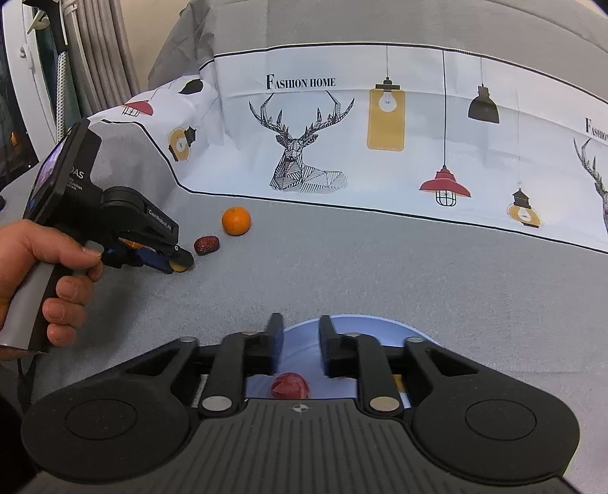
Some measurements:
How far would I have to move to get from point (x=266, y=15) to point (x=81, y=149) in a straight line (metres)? 0.441
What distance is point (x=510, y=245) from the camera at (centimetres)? 30.2
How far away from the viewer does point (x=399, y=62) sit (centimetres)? 37.3
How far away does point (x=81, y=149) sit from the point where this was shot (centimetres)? 16.8
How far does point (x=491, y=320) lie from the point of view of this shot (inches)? 9.3
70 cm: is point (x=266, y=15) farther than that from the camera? No
